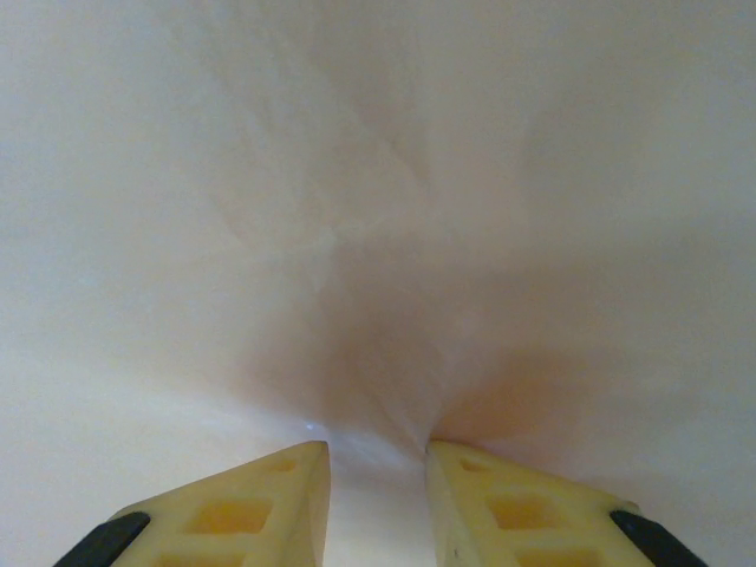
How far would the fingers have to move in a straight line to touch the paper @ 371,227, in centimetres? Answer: 5.1
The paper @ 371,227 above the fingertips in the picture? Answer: yes
